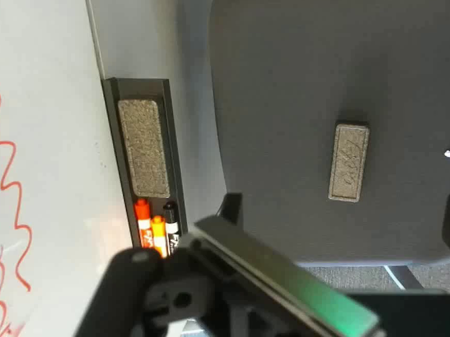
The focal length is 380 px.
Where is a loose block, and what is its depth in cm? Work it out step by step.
Location: (348, 163)
Opposite edges: (344, 201), (353, 123)
Span in the image = sqrt((353 - 344)^2 + (201 - 123)^2) = 79 px
Actual span: about 12.8 cm
Distance from the camera = focal length * actual span / span in the image = 380 * 12.8 / 79 = 61.6 cm
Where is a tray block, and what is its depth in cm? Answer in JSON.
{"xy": [144, 148], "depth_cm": 46.7}
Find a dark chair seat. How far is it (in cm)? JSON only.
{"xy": [277, 70], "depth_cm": 57.5}
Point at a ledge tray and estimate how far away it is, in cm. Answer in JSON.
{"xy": [141, 87], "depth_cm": 45.9}
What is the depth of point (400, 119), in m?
0.57
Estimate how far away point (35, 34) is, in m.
0.34
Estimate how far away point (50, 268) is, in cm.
35.9
